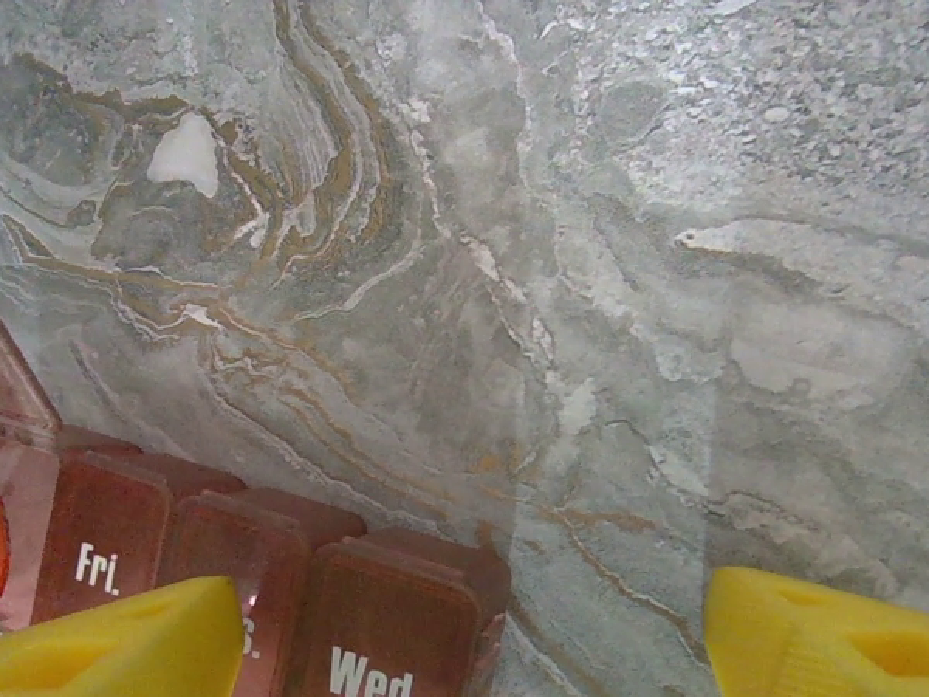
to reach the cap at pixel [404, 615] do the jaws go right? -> no
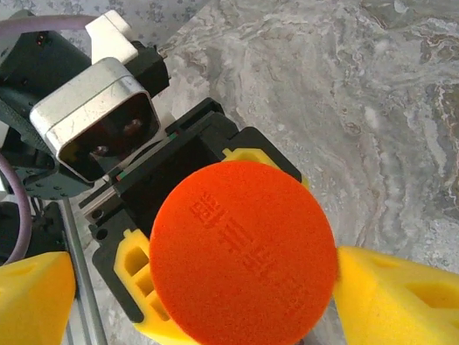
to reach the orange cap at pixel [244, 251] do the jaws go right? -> yes
